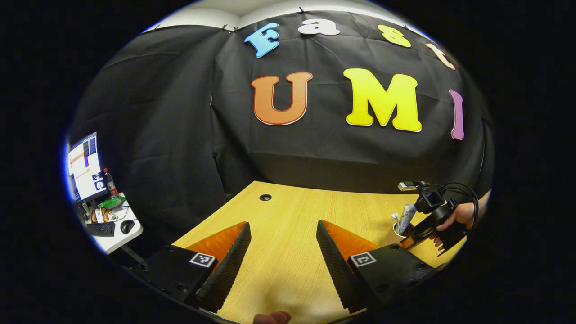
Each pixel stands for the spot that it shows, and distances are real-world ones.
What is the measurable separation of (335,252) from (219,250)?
0.088 m

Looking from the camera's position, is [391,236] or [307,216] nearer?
[391,236]

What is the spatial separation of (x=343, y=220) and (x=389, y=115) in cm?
48.8

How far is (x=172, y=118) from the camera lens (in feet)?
1.460

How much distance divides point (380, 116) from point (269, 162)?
0.530 metres

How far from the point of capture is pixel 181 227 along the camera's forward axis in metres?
0.515

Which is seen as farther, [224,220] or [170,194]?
[170,194]

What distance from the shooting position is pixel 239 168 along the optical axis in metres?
0.671

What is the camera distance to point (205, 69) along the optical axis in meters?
0.488

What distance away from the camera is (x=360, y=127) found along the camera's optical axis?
501 mm

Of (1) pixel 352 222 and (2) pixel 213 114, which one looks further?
(2) pixel 213 114

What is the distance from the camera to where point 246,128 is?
60.5cm

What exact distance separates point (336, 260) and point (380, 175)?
1.783 feet

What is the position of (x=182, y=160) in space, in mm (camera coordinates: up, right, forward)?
(15, -475, 517)

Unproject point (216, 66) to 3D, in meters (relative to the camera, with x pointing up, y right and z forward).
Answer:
(0.592, -0.380, 0.516)

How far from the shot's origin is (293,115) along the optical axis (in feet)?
1.860

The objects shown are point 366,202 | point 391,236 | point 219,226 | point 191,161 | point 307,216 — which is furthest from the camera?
point 191,161

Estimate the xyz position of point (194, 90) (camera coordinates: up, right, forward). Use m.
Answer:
(0.399, -0.449, 0.487)

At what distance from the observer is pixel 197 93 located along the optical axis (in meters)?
0.503

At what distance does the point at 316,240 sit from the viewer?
1.033 ft

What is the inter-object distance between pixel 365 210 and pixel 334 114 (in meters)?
0.436

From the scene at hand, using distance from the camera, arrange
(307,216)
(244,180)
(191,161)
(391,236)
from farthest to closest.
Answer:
(244,180) > (191,161) > (307,216) > (391,236)

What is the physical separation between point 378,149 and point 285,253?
0.519 metres
